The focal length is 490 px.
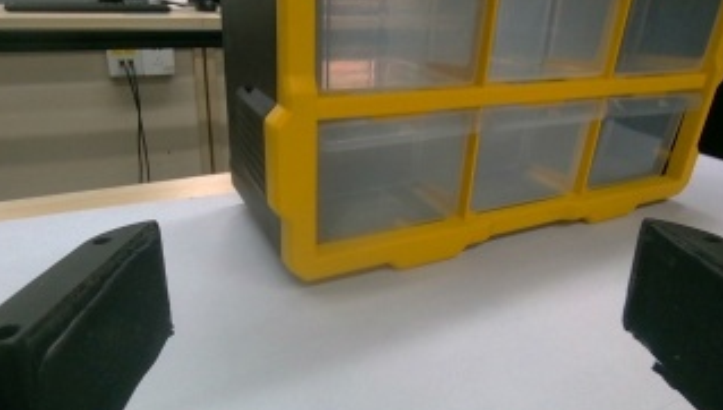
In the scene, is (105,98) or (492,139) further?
(105,98)

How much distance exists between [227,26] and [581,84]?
25.6cm

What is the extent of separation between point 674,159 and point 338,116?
355 millimetres

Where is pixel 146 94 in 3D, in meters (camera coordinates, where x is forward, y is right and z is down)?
(1.281, -0.569, -0.293)

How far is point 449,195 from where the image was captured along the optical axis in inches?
13.87

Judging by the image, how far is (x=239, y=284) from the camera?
310 mm

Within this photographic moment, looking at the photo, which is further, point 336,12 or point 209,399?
point 336,12

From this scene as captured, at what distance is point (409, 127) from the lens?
298mm

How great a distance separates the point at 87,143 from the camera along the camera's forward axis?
49.78 inches

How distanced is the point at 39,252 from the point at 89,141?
107.5 centimetres

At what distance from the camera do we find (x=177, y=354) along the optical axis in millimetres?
250

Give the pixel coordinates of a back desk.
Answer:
(37, 23)

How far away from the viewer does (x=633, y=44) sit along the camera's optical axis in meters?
0.38

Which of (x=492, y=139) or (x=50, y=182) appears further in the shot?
(x=50, y=182)

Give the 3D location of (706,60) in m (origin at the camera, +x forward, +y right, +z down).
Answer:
(0.422, 0.291, -0.123)

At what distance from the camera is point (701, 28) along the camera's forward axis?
40.9cm

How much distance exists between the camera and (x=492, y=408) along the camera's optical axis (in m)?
0.23

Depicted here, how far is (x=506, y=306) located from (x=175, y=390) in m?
0.20
